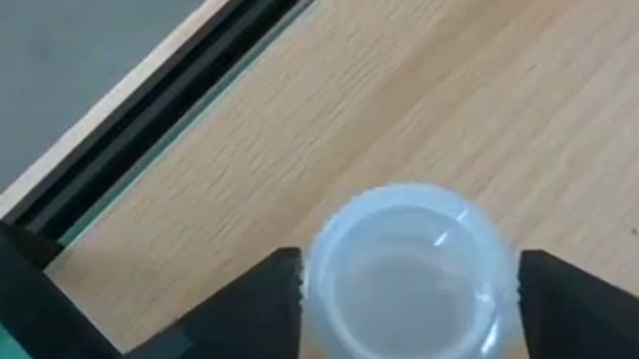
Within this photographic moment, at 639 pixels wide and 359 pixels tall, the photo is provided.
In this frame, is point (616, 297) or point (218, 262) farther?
point (218, 262)

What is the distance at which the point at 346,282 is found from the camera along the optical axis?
0.12 metres

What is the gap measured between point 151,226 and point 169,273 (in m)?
0.01

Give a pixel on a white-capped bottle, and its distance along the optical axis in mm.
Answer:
[411, 290], 114 mm

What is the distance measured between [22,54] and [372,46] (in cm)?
134.9

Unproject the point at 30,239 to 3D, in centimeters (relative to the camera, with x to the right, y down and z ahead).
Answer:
(-6.6, 1.4, 14.1)

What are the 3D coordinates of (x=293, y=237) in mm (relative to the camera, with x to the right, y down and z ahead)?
(-6, 14, 147)

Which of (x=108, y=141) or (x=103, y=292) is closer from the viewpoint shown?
(x=103, y=292)

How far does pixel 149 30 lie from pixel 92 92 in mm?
179

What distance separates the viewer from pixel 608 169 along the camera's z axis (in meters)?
0.14

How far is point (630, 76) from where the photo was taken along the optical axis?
151 mm

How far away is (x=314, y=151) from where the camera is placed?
15.3cm

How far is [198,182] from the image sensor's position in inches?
6.04

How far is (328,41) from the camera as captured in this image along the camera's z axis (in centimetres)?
16.2

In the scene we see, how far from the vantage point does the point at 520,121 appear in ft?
0.49

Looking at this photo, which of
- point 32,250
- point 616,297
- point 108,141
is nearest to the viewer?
point 616,297

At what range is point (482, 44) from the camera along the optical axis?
157mm

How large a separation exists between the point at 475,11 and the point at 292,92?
5.5cm
